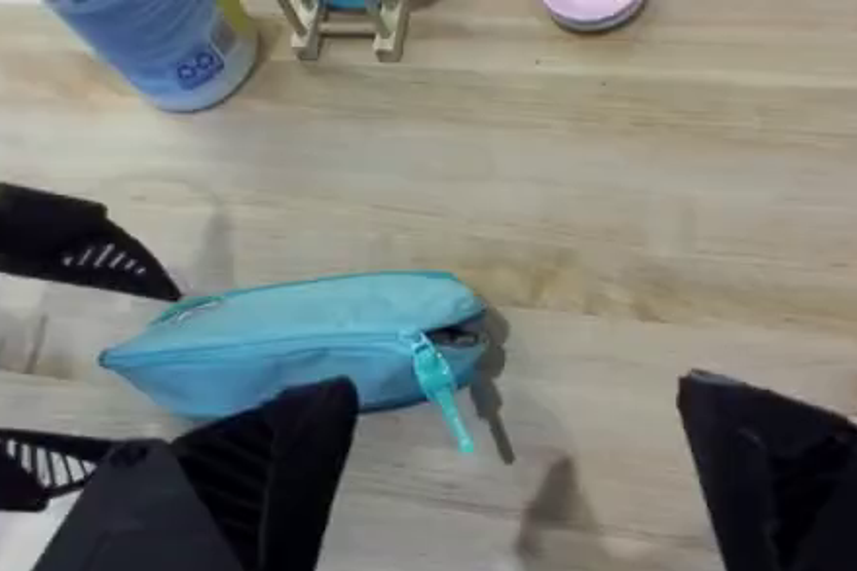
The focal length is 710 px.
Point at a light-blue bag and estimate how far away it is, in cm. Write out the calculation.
Position in the image: (376, 328)
Edge pixels: (151, 324), (474, 364)
Apparent span = sqrt((474 - 151)^2 + (364 - 324)^2) = 325 px
Physical span ≈ 19.4 cm
Distance from the camera = focal length * physical span / apparent span = 710 * 19.4 / 325 = 42.4 cm
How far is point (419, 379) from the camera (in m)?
0.376
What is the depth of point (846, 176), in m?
0.468
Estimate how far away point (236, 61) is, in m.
0.545
